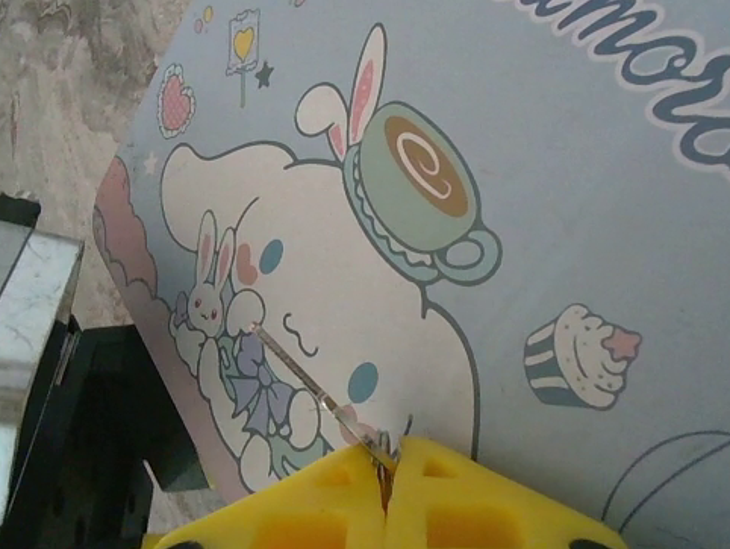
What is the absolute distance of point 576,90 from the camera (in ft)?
0.29

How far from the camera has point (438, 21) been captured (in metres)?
0.11

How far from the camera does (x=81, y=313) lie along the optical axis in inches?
12.91

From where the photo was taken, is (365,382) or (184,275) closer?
(365,382)

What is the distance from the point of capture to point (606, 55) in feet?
0.28

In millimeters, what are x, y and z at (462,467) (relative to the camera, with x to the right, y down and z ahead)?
(13, 26, 81)

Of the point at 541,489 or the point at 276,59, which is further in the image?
the point at 276,59

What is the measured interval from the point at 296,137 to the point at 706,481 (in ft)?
0.31

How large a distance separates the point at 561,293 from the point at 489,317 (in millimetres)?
12

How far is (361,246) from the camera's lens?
4.43 inches

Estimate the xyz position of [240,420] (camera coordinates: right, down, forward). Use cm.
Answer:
(-2.7, 3.2, 13.0)

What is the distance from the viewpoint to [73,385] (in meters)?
0.16

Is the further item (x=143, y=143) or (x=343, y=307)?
(x=143, y=143)

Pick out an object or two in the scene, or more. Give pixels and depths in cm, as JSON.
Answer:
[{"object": "key", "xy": [324, 396], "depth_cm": 11.4}, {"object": "pale blue cartoon tin", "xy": [620, 237], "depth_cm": 8.3}]

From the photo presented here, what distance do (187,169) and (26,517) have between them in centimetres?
8.6

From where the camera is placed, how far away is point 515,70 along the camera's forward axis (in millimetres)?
95

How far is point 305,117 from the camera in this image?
0.410 ft
